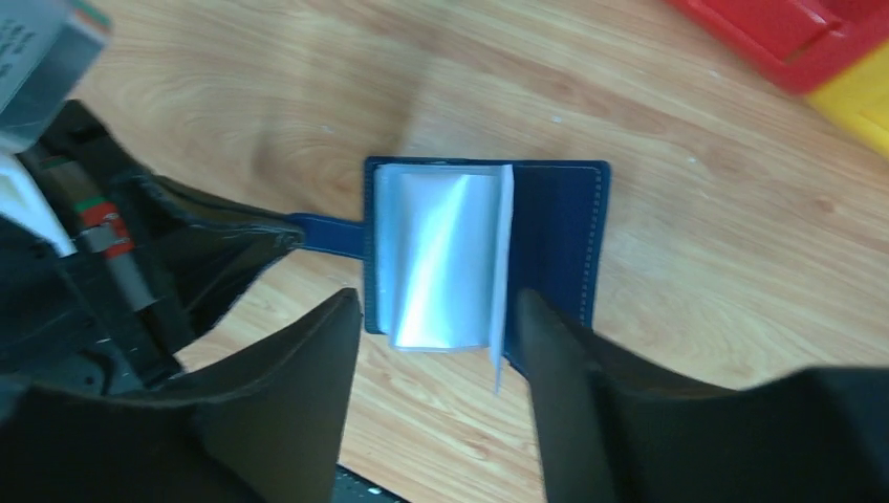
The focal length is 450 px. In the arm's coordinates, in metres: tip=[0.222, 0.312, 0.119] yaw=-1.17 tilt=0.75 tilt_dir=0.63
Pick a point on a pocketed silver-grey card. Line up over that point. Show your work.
Pocketed silver-grey card: pixel (442, 219)
Going straight down, the gripper lands at: (464, 260)
Offset right in the image ≈ -0.012 m
Offset up in the image ≈ 0.021 m
Image right, in the arm's axes = (cos(yaw), sin(yaw)) = (cos(-1.17), sin(-1.17)) = (0.390, -0.921)
Image up, in the arm's axes = (-sin(yaw), cos(yaw)) = (0.921, 0.390)
Move = offset right × image right + offset up × image up = -0.012 × (0.390, -0.921) + 0.021 × (0.921, 0.390) = (0.015, 0.019) m
New position = tip + move = (0.222, 0.312) + (0.015, 0.019) = (0.237, 0.331) m
Distance to move = √(0.015² + 0.019²) = 0.024 m
Lined up already (within 0.02 m)? 0.024 ≥ 0.02, so no
